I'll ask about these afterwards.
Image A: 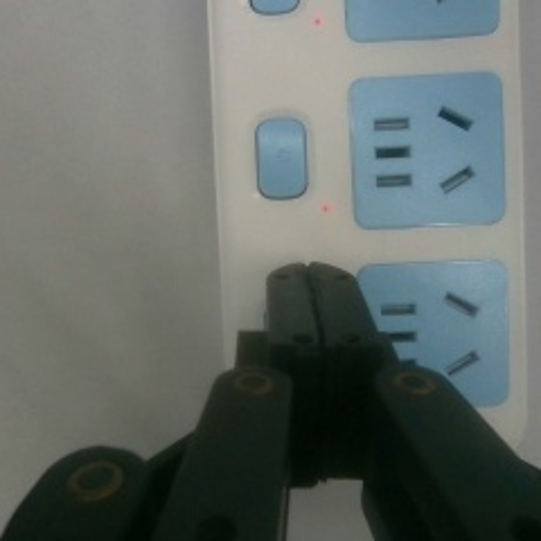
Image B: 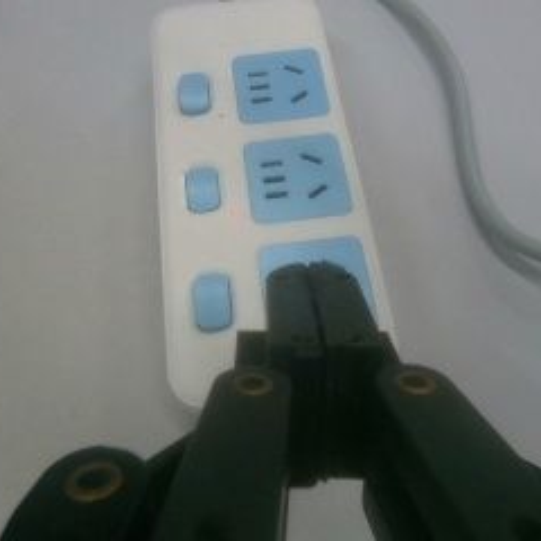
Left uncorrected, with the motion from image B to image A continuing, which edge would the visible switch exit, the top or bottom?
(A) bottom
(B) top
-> (B) top
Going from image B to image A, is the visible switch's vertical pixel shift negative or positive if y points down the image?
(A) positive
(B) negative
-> (B) negative
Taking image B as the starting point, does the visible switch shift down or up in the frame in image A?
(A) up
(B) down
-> (A) up
